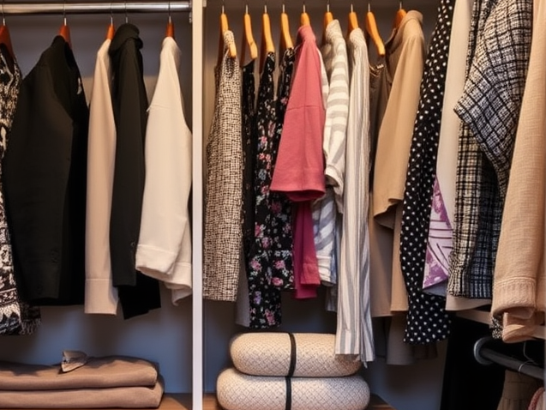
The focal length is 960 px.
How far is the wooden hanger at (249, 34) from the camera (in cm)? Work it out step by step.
Endpoints: (245, 5), (253, 61)
Real size ≈ 14.6 cm
Size in pixels = √((253 − 245)² + (61 − 5)²) = 57 px
Distance from the camera = focal length × real size / size in pixels = 960 × 14.6 / 57 = 245.9 cm
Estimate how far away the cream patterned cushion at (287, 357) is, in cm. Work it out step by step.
Endpoints: (230, 357), (359, 358)
Real size ≈ 31.3 cm
Size in pixels = √((359 − 230)² + (358 − 357)²) = 129 px
Distance from the camera = focal length × real size / size in pixels = 960 × 31.3 / 129 = 232.9 cm
